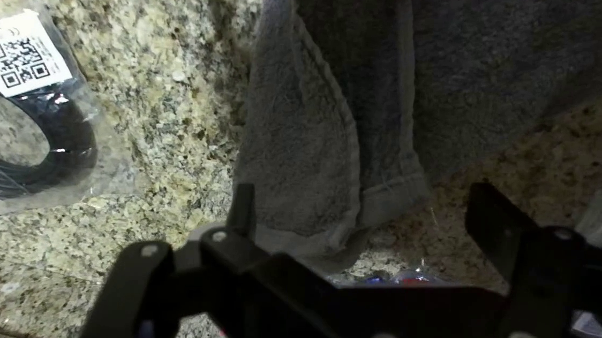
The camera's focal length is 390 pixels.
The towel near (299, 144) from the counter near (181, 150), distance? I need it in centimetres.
13.7 cm.
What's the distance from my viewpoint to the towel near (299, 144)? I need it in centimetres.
25.3 cm.
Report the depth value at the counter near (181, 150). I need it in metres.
0.342 m.
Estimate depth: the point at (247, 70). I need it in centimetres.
30.0 cm.
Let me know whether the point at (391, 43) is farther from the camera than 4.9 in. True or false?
True.
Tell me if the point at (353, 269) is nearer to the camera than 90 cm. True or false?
True.
